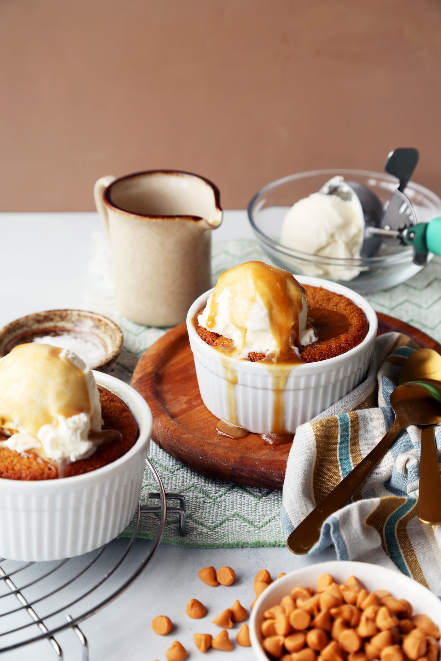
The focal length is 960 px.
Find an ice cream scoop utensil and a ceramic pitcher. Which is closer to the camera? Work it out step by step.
Ice cream scoop utensil: pixel (402, 164), depth ~ 70.7 cm
Ceramic pitcher: pixel (159, 241), depth ~ 59.0 cm
Compare the depths: 59.0 < 70.7
Closer: ceramic pitcher
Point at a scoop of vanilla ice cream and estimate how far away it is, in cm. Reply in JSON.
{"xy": [259, 311], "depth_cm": 48.0}
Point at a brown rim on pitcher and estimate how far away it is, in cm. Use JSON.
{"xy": [158, 172], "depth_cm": 63.8}
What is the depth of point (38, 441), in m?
0.418
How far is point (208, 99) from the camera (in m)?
0.806
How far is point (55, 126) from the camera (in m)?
0.823
